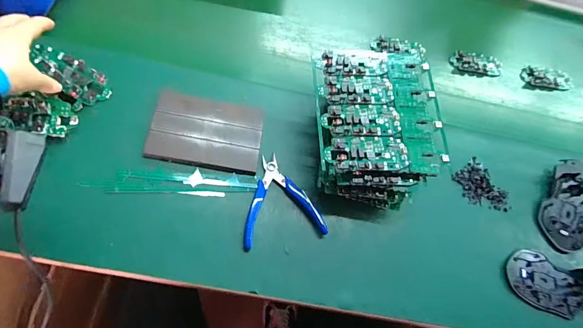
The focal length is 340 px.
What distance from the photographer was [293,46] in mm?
602

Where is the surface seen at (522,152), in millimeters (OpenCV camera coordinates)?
(374, -19, 594)

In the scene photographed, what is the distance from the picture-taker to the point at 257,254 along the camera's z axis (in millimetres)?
420

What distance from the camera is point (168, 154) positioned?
1.455 ft

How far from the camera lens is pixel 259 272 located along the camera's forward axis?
1.353 feet

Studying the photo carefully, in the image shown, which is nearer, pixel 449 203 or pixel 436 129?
pixel 436 129

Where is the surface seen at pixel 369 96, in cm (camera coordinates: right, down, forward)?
(10.1, -8.8, 46.3)

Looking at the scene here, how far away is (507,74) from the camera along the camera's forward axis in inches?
27.08

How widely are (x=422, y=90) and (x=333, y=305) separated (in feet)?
1.003

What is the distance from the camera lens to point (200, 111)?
0.474m

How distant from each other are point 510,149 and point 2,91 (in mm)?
692

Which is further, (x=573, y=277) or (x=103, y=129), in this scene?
(x=573, y=277)

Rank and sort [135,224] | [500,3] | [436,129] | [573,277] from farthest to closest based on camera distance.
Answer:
1. [500,3]
2. [573,277]
3. [436,129]
4. [135,224]

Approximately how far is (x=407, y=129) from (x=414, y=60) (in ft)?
0.414

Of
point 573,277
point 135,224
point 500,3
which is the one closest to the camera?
point 135,224

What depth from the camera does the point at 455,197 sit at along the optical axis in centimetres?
53.1

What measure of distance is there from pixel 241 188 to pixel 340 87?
0.611 feet

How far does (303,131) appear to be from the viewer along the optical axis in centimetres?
50.5

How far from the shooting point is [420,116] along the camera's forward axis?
18.23 inches

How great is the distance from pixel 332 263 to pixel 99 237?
291mm

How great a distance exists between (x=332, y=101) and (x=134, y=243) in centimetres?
30.2

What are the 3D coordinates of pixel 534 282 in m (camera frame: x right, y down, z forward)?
(0.325, 0.159, 0.490)

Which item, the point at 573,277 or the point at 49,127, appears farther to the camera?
the point at 573,277
